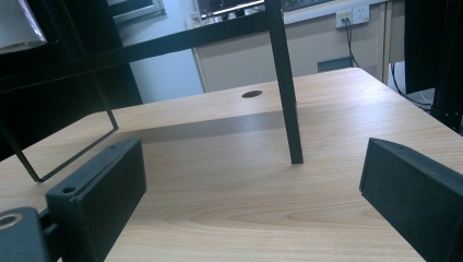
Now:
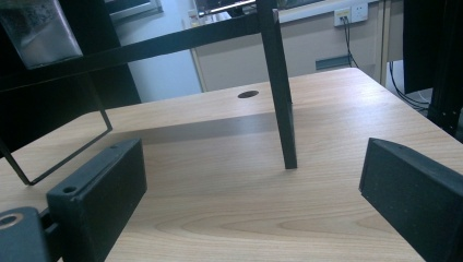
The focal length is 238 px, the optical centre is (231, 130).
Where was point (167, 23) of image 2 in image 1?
[170, 25]
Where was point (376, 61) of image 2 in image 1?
[377, 62]
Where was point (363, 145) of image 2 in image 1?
[366, 142]
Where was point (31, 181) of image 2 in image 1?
[40, 178]
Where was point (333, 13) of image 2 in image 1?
[334, 15]
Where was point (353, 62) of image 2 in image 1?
[355, 64]
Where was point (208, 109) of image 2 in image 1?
[212, 109]
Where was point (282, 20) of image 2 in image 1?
[285, 21]
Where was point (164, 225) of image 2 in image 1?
[174, 218]
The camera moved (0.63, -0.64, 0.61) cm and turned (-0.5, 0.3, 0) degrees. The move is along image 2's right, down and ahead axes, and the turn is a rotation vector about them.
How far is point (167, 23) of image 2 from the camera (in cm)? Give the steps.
Match in image 1: (170, 25)
Lens distortion: small
Corrected for the turn = (170, 25) rotated by (0.5, -0.3, 0) degrees = (168, 22)
Parallax in x = 168 - 167 = 1 px, too small to triangulate
Depth ≈ 160.6 cm
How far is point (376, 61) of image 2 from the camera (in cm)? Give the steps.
Match in image 1: (377, 62)
Lens distortion: small
Corrected for the turn = (377, 62) rotated by (0.5, -0.3, 0) degrees = (376, 60)
Parallax in y = 60 - 61 = -1 px, too small to triangulate
Depth ≈ 148.3 cm
